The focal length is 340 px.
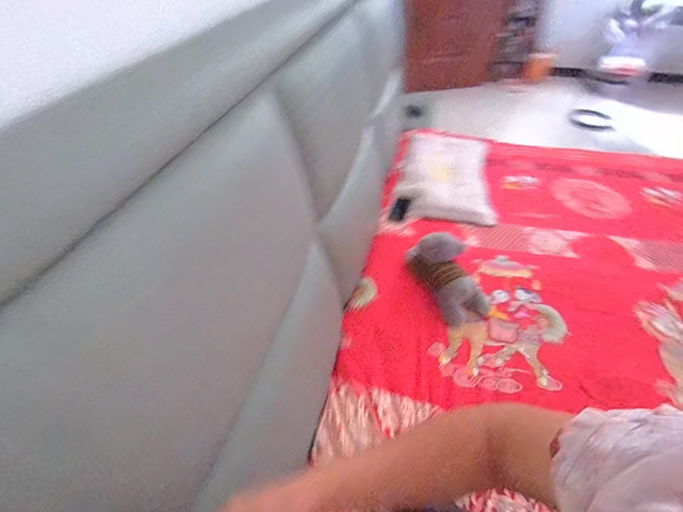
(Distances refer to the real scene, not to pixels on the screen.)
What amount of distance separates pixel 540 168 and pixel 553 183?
13.5 centimetres

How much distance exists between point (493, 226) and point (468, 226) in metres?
0.090

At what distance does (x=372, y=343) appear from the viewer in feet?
3.174

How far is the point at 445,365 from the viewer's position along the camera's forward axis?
958 millimetres

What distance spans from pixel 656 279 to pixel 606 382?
0.491 m

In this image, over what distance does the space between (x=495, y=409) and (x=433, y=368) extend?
2.009 feet

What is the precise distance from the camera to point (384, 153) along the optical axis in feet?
4.457

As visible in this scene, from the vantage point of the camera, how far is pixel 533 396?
90.5 cm

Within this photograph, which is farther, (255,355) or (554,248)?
(554,248)

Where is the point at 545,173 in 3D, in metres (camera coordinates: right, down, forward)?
(0.963, -0.387, 1.552)

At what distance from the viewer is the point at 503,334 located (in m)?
1.003

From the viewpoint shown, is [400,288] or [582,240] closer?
[400,288]

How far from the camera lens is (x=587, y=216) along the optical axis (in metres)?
1.336

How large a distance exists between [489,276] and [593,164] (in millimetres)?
940

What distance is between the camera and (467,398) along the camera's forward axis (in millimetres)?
906

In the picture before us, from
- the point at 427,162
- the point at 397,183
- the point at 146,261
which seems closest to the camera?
the point at 146,261

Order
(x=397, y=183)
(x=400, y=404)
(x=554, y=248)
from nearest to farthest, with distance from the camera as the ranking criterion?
1. (x=400, y=404)
2. (x=554, y=248)
3. (x=397, y=183)

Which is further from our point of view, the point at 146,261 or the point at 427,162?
the point at 427,162

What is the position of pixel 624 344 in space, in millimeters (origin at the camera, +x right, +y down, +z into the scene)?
(832, 260, 969)

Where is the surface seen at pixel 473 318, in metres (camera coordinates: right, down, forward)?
(0.408, 0.192, 1.032)

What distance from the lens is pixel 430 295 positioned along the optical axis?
3.474 feet

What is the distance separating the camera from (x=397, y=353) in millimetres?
967

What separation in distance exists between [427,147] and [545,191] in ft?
1.823
